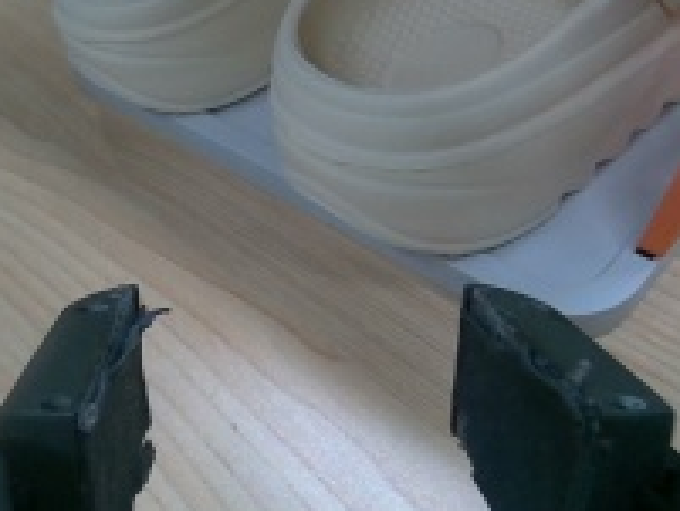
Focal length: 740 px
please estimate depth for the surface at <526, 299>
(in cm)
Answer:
10.5 cm
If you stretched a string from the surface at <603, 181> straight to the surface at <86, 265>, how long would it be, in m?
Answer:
0.163 m
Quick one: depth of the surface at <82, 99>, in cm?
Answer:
29.7 cm
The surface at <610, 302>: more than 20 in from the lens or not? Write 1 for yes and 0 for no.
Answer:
0
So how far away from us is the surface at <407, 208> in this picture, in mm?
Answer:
193 mm
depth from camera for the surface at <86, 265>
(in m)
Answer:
0.241 m
